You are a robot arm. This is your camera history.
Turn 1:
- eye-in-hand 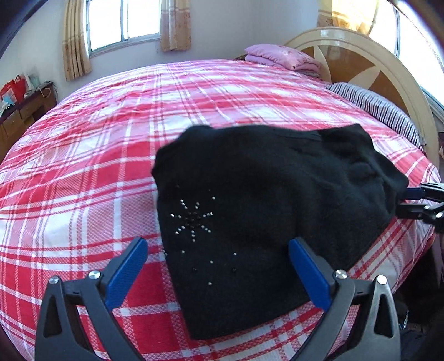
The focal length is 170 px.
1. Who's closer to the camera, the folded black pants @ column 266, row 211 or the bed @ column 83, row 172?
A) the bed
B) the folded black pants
B) the folded black pants
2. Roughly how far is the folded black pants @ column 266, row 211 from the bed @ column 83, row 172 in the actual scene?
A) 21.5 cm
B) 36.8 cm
A) 21.5 cm
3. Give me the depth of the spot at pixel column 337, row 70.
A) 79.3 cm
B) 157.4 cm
A) 79.3 cm
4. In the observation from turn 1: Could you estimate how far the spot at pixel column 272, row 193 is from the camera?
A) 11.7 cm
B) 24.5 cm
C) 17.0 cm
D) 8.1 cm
A) 11.7 cm
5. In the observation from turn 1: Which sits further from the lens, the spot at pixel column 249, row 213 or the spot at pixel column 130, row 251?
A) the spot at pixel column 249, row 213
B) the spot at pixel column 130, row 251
A) the spot at pixel column 249, row 213
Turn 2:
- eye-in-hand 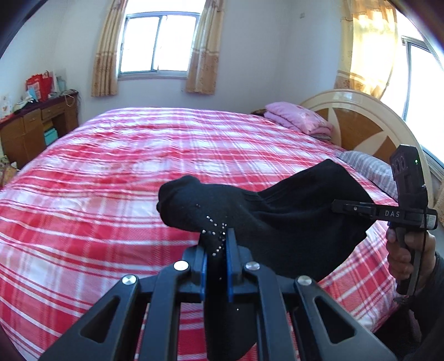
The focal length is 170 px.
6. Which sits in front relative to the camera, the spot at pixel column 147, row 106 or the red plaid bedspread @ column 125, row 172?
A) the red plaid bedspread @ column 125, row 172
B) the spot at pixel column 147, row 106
A) the red plaid bedspread @ column 125, row 172
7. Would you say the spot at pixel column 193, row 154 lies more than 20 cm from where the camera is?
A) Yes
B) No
A) Yes
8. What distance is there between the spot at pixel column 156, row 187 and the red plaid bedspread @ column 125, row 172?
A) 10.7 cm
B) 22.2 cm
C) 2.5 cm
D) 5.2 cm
A) 10.7 cm
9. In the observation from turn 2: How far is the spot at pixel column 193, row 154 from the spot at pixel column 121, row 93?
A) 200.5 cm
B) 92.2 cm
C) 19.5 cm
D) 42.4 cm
A) 200.5 cm
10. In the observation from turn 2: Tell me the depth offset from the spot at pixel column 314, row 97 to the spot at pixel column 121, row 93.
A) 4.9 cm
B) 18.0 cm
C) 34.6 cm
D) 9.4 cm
C) 34.6 cm
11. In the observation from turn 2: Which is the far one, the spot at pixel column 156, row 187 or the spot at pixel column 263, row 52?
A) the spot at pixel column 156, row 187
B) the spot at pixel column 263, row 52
B) the spot at pixel column 263, row 52
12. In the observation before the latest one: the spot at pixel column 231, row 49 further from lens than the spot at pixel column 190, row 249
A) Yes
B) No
A) Yes
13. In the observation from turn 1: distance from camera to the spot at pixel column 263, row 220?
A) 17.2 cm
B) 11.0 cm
B) 11.0 cm
